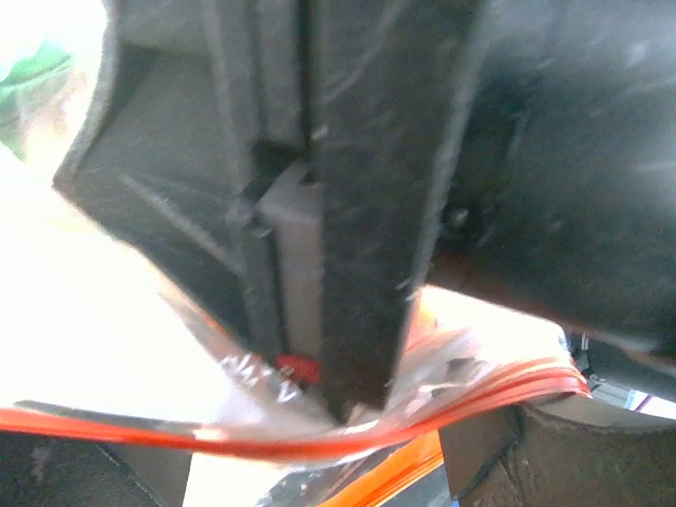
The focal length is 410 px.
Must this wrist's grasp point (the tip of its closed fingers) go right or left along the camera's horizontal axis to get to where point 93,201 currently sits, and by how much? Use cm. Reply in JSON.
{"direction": "left", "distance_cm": 4.6}

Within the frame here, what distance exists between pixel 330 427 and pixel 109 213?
2.53 inches

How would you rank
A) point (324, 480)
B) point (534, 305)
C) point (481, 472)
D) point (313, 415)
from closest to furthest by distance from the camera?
point (534, 305) < point (313, 415) < point (481, 472) < point (324, 480)

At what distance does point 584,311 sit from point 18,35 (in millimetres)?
158

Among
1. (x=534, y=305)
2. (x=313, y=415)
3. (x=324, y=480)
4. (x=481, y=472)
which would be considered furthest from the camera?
(x=324, y=480)

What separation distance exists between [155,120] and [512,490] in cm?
9.0

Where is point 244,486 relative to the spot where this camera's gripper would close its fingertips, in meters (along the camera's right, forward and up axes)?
(-0.034, 0.025, -0.073)

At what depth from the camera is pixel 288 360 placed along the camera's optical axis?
0.212 ft

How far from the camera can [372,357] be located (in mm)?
51

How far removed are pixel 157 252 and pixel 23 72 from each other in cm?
8.6

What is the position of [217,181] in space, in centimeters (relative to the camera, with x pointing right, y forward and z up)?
(-2.2, 7.1, 1.3)

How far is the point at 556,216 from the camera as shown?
39mm

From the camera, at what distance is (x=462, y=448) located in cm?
10.4

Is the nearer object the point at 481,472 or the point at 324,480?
the point at 481,472

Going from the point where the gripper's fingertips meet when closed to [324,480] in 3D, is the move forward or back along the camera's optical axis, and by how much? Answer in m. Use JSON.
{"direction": "forward", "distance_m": 0.046}

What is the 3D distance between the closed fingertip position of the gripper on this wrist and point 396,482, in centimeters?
12.0

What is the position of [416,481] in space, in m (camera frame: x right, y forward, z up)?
(0.040, 0.221, -0.122)

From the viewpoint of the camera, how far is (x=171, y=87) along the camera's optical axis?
6.2cm

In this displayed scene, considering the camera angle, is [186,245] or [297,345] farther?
[186,245]

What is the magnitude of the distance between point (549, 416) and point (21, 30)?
165mm

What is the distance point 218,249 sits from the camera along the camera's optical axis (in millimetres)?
73

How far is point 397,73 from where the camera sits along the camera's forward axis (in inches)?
1.05

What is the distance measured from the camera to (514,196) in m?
0.039

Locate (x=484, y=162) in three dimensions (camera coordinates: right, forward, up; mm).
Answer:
(13, 38, 9)

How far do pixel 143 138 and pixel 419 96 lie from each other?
0.060 meters

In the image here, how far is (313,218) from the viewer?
4.3 cm

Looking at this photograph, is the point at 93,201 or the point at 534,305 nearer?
the point at 534,305
